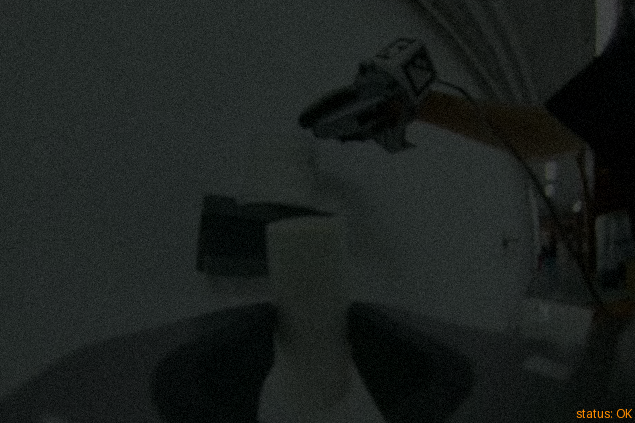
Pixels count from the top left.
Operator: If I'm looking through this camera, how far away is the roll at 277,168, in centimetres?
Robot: 24.3 centimeters
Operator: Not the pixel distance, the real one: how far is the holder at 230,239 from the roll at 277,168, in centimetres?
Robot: 12.9 centimeters
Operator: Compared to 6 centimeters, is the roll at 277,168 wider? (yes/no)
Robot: Yes
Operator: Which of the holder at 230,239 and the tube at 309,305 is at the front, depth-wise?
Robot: The tube
